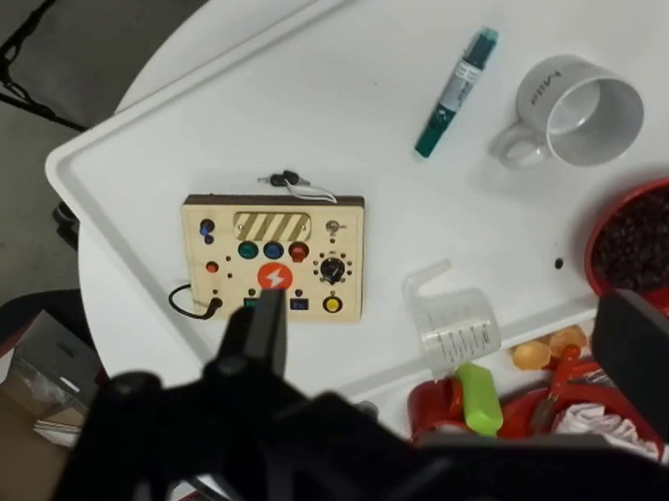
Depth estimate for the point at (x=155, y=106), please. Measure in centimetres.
58.4 cm.
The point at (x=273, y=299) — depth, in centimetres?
14.6 cm.
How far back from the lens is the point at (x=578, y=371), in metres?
0.701 m.
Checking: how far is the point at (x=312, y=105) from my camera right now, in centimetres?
58.4 cm.
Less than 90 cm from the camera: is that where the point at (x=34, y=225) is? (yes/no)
No.
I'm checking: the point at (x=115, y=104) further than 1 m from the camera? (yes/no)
Yes.
